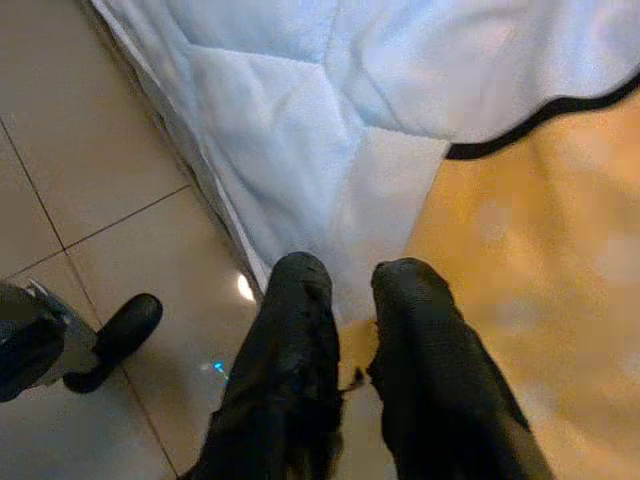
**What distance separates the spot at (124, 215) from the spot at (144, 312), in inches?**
7.2 inches

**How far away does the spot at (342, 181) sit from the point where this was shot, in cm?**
16.2 centimetres

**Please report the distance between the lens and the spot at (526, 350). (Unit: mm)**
125 millimetres

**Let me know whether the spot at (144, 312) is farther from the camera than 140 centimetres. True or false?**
false

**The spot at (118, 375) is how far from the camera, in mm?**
677 millimetres

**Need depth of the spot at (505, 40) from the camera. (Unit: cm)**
14.0 centimetres

